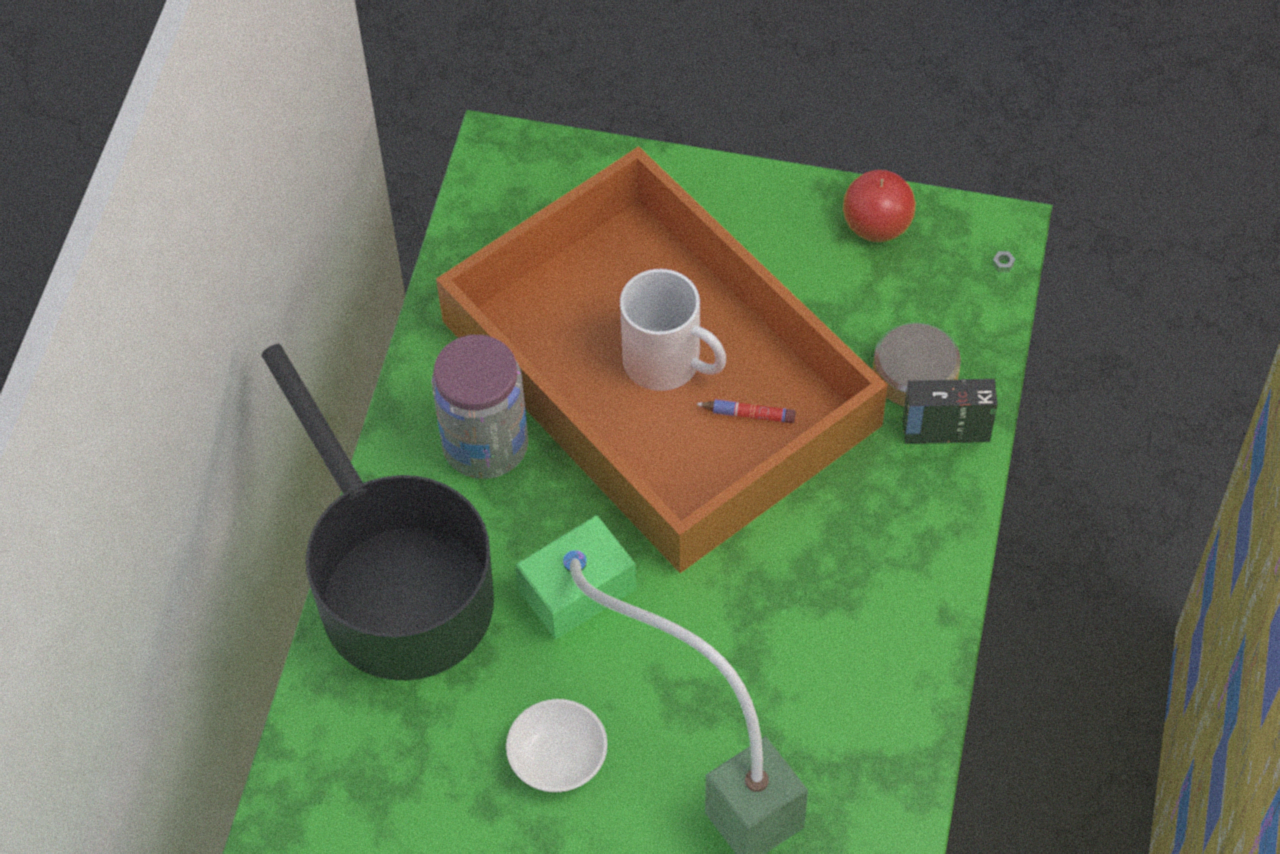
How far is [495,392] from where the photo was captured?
2.309 meters

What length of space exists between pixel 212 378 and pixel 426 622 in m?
0.305

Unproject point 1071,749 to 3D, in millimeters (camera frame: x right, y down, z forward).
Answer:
(561, 419, 3211)

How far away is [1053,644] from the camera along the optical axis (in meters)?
3.292

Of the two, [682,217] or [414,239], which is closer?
[682,217]

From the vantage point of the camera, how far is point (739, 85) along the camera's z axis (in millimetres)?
3807

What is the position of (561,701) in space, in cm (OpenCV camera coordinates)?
(-7.2, 25.2, 226.6)

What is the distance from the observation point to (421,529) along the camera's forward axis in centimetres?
238.7

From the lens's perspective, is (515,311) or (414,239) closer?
(515,311)

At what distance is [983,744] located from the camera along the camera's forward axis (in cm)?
321.7

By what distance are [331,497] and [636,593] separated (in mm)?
608

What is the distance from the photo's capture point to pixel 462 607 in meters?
2.239

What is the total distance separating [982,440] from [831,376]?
0.161m

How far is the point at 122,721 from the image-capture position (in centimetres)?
223.3

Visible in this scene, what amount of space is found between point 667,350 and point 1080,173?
4.846 ft

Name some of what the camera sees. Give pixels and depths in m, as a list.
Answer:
- nut [1005, 257]: 2.543 m
- bowl [556, 745]: 2.264 m

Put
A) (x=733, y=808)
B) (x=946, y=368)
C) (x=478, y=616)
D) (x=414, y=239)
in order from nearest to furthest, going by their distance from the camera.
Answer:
(x=733, y=808) < (x=478, y=616) < (x=946, y=368) < (x=414, y=239)

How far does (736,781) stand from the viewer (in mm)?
2151
